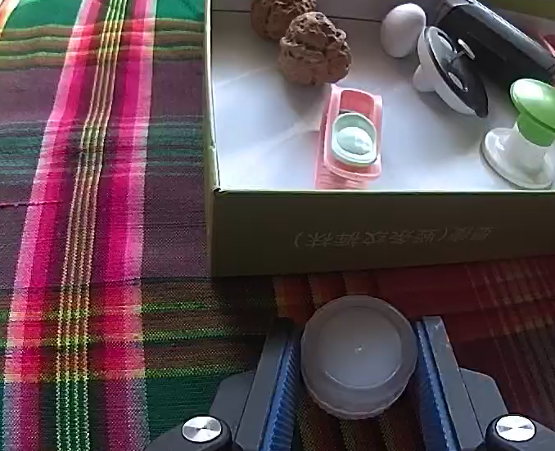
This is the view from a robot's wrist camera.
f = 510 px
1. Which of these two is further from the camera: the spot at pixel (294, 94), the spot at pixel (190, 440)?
The spot at pixel (294, 94)
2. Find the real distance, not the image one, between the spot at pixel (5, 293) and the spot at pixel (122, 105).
8.4 cm
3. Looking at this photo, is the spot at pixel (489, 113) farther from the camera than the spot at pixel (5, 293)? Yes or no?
Yes
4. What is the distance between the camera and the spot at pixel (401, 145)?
18.2 cm
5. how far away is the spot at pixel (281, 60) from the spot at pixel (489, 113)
9.4 cm
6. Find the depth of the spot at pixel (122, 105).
17.9 cm
